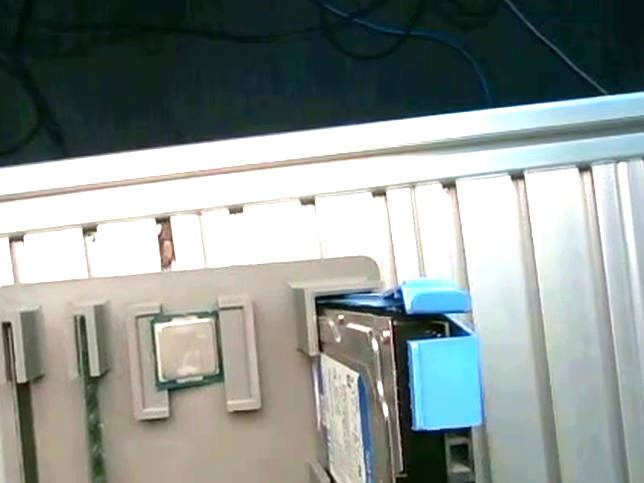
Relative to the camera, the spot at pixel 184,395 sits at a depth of 31 cm.
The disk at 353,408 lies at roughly 23 cm from the camera.
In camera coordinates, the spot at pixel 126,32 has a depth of 118 cm.
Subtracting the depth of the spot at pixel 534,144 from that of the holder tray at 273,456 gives -5 cm.
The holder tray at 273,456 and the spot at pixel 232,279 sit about 10 cm from each other.
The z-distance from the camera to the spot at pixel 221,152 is 33 cm.
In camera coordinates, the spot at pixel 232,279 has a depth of 32 cm.
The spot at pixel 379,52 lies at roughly 127 cm from the camera.
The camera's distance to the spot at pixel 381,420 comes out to 19 cm.
